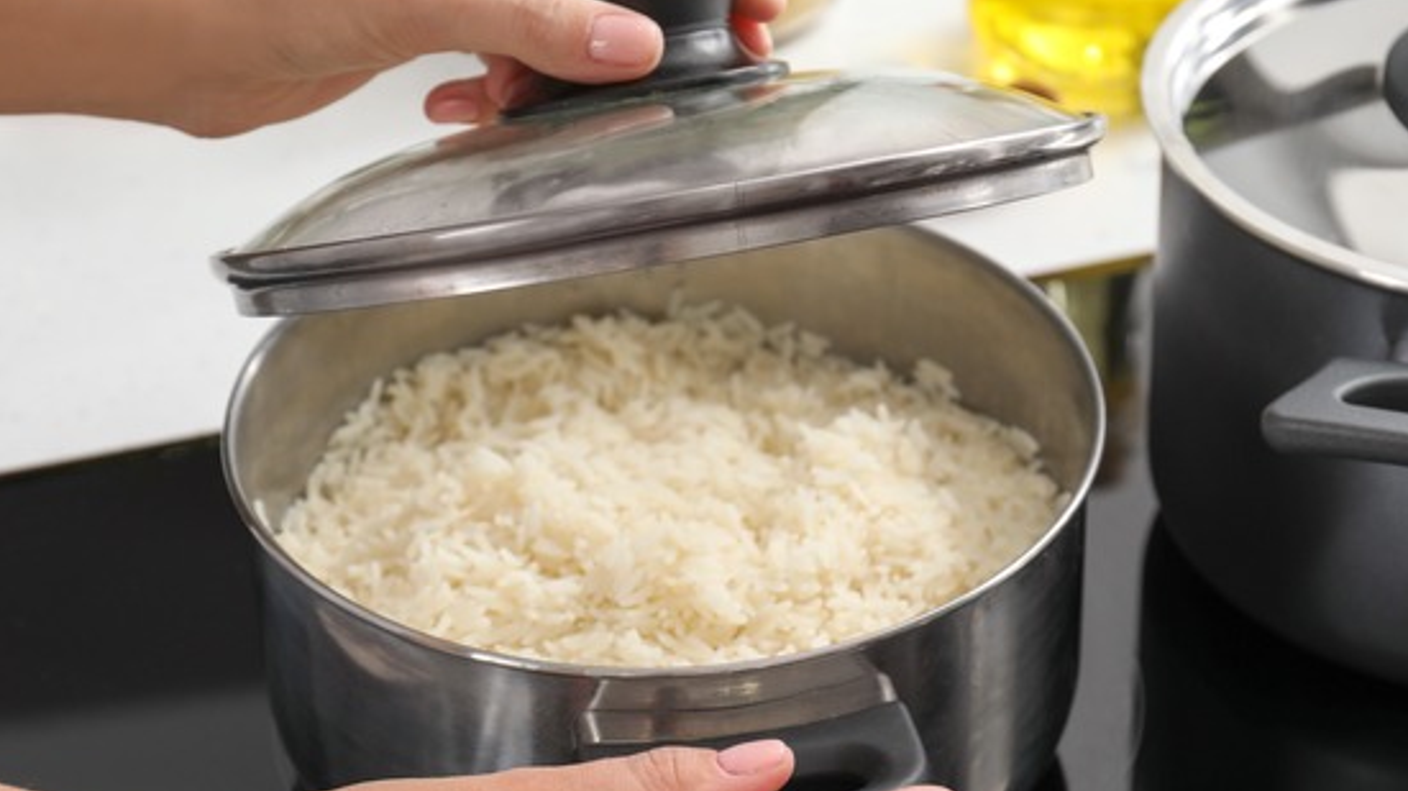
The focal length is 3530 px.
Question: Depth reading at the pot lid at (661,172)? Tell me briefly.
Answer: 78.2 centimeters, roughly.

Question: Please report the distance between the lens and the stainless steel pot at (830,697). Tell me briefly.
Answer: About 78.6 centimeters.

